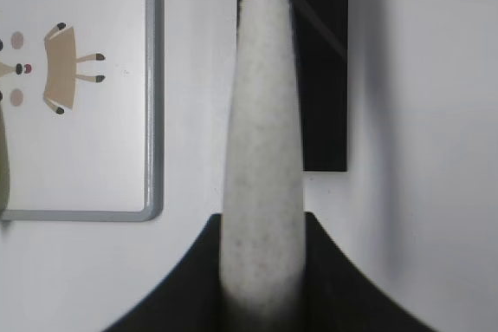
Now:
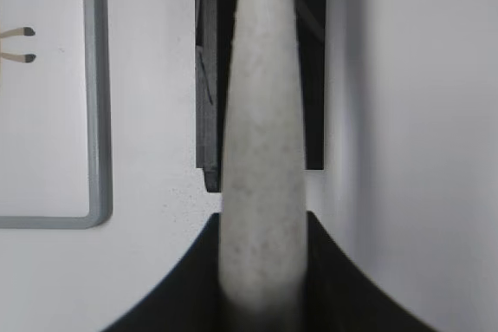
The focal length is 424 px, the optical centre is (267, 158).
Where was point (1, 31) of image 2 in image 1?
[77, 57]
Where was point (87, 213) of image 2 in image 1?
[142, 208]
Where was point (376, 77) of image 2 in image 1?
[393, 92]
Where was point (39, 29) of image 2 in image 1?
[108, 55]
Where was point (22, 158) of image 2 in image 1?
[91, 161]
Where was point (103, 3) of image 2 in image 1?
[161, 32]
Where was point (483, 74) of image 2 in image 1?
[490, 89]
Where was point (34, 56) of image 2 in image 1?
[103, 77]
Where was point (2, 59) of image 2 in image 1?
[77, 79]
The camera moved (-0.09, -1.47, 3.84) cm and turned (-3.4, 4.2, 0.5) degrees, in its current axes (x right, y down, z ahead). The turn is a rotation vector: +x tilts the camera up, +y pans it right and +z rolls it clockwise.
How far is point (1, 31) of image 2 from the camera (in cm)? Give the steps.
In image 1: (77, 57)
Lens distortion: small
Corrected for the turn = (77, 57) rotated by (3.4, -4.2, -0.5) degrees = (34, 28)
Parallax in x = 34 - 1 = 33 px
Pixels from centre = 34 - 267 = -233 px
Depth = (focal length × move right - pixels from centre × move ahead) / parallax = (424 × (-0.09) - (-233) × 3.84) / 33 = (-38.16 - (-894.72)) / 33 = 856.56 / 33 = 26.0 cm
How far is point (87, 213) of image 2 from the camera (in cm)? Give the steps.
In image 1: (142, 208)
Lens distortion: small
Corrected for the turn = (142, 208) rotated by (3.4, -4.2, -0.5) degrees = (109, 185)
Parallax in y = 185 - 213 = -28 px
Pixels from centre = 185 - 158 = 27 px
Depth = (focal length × move down - pixels from centre × move ahead) / parallax = (424 × (-1.47) - 27 × 3.84) / (-28) = (-623.28 - 103.68) / (-28) = -726.96 / (-28) = 26.0 cm
